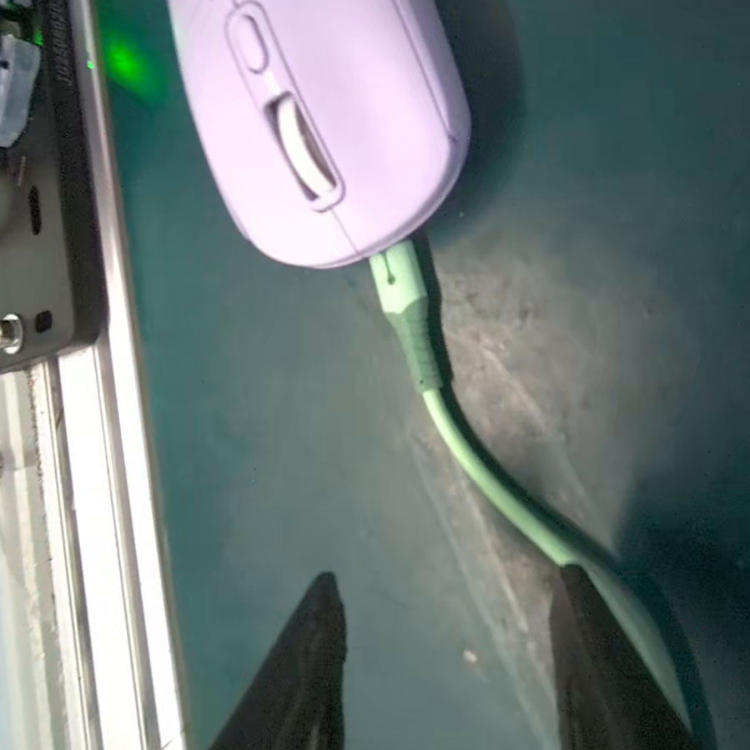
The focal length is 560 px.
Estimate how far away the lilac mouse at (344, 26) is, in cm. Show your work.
Real size ~ 5.6 cm
Edges: (180, 67), (434, 4)
Size in the image = sqrt((434 - 180)**2 + (67 - 4)**2) = 262 px
Distance = focal length * real size / size in the image = 560 * 5.6 / 262 = 12.0 cm
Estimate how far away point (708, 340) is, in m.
0.103
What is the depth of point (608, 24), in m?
0.113
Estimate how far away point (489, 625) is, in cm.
12.1
